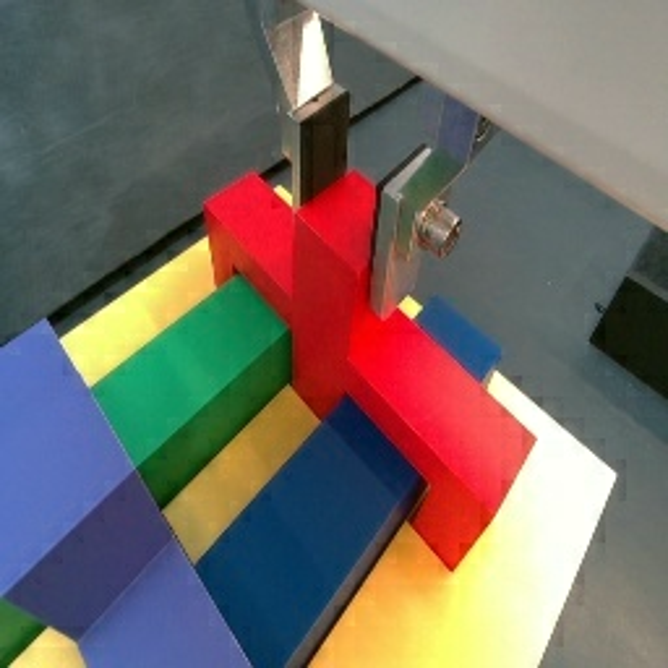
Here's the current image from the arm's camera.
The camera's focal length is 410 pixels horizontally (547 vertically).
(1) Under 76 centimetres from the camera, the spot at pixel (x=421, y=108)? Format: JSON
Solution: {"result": true}
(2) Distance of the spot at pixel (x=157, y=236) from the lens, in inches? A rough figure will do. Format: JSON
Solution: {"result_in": 13}
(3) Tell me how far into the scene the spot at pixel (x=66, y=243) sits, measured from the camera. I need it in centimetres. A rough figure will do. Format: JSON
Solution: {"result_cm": 29}
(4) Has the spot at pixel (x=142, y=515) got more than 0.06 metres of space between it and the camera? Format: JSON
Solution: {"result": true}
